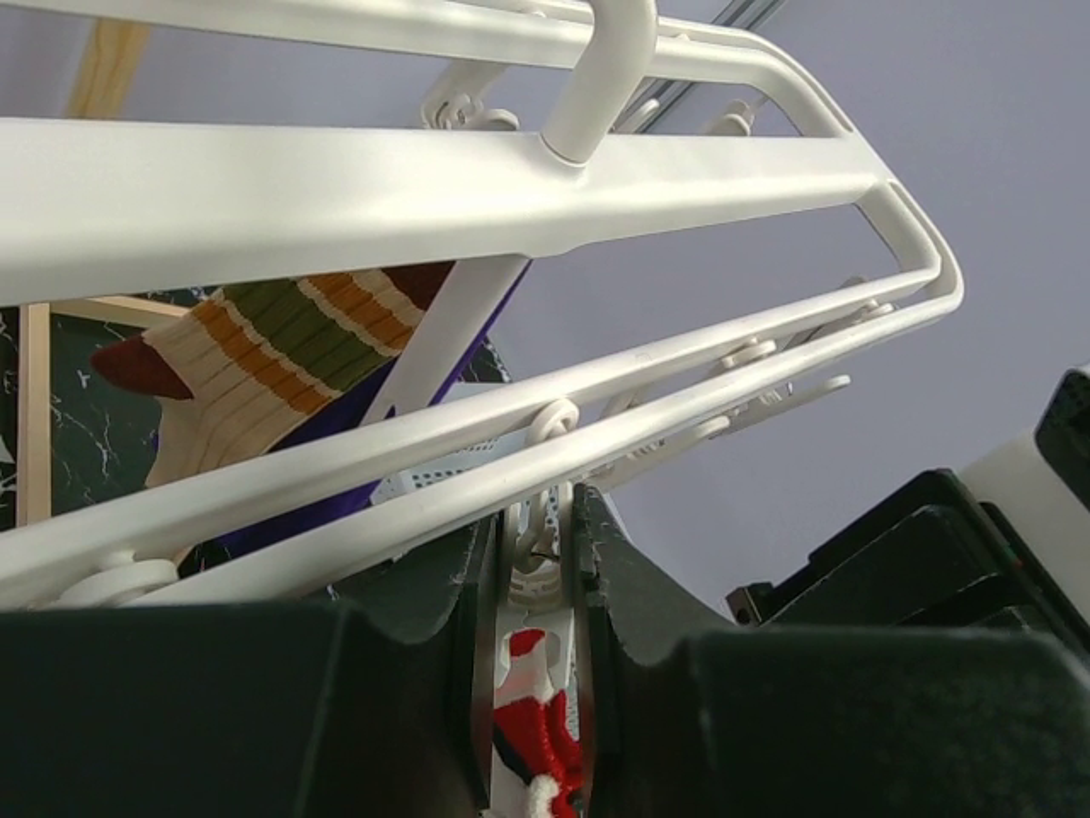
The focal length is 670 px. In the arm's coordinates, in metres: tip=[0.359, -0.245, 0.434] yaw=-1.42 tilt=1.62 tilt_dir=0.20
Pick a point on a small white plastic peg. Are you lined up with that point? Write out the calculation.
Small white plastic peg: pixel (539, 571)
Going straight down, the gripper lands at: (539, 501)
Error right in the image ≈ -0.004 m
Error up in the image ≈ -0.023 m
Image right, in the arm's axes = (cos(yaw), sin(yaw)) = (cos(-1.42), sin(-1.42)) = (0.150, -0.989)
Image up, in the arm's axes = (-sin(yaw), cos(yaw)) = (0.989, 0.150)
Move = error right · image right + error up · image up = -0.004 · (0.150, -0.989) + (-0.023) · (0.989, 0.150) = (-0.023, 0.001) m
Goal = tip + move = (0.359, -0.245) + (-0.023, 0.001) = (0.336, -0.244) m
Length of the move = √((-0.023)² + 0.001²) = 0.023 m
Lined up (within 0.02 m)? 0.023 ≥ 0.02, so no
